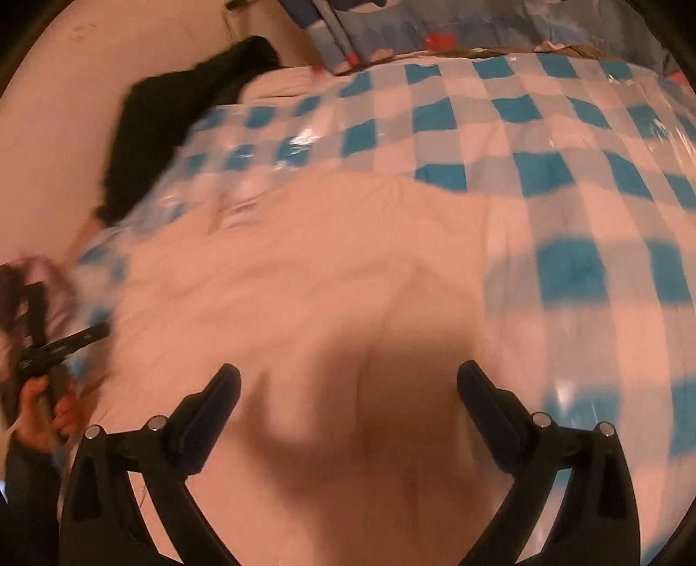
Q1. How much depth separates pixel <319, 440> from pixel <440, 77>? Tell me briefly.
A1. 131 mm behind.

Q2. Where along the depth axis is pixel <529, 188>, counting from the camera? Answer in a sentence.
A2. Pixel <529, 188> sits about 191 mm away.

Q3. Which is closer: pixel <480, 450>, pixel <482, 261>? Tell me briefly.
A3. Closer: pixel <480, 450>

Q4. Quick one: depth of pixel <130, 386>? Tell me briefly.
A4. Depth: 230 mm.

